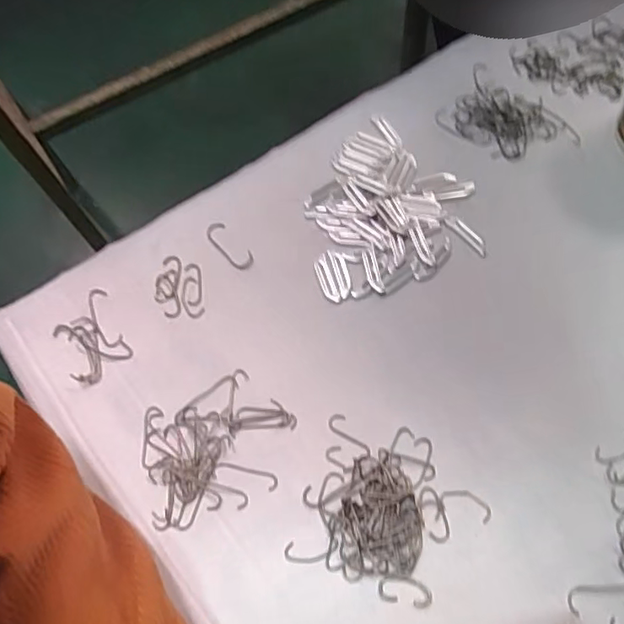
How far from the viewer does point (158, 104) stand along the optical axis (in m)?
1.493

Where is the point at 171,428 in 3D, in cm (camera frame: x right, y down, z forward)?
(-9.3, 7.9, 37.2)

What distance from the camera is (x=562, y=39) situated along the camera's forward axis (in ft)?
1.617

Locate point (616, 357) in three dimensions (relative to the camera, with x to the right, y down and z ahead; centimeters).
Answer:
(21.0, 3.1, 36.1)

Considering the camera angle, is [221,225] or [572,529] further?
[221,225]

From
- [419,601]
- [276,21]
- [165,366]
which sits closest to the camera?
[419,601]

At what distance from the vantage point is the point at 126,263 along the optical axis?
1.436 ft

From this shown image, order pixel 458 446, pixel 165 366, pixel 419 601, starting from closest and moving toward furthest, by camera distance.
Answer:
1. pixel 419 601
2. pixel 458 446
3. pixel 165 366

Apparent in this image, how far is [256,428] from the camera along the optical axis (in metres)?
0.366

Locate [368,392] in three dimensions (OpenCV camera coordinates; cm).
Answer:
(3.9, 5.5, 36.9)

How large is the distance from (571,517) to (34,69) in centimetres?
209.6

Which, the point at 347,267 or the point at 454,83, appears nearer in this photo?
the point at 347,267

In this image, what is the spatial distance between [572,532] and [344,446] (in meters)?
0.152

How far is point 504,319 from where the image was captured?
0.382 m

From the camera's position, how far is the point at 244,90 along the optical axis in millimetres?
1586

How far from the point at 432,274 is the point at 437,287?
12mm

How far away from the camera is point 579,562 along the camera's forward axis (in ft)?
0.997

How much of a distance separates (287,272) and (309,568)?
20.8cm

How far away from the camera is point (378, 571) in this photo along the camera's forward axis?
12.46 inches

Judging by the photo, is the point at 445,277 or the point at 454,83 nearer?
the point at 445,277

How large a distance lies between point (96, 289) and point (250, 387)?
141mm

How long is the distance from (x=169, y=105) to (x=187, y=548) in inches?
54.12

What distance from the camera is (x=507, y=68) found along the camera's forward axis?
485 mm
